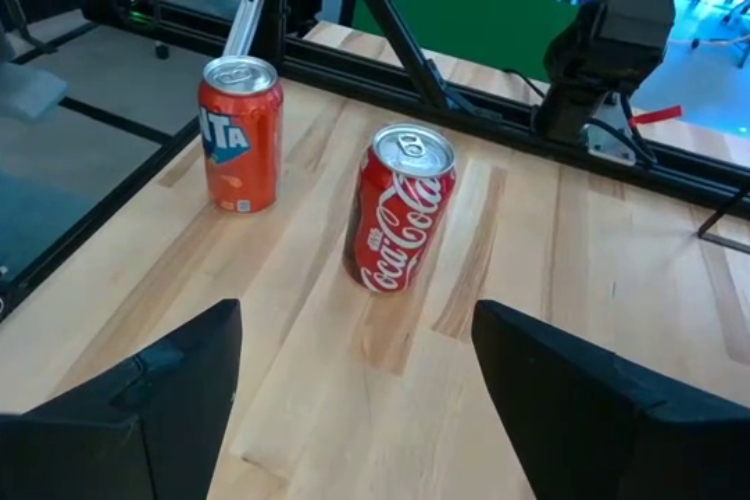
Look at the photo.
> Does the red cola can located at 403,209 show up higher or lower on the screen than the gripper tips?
higher
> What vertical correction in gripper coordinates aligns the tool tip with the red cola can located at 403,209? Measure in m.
0.025 metres down
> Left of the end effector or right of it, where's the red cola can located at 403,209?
right
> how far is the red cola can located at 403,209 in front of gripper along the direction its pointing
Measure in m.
around 0.185 metres
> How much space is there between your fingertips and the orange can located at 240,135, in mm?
around 263 millimetres
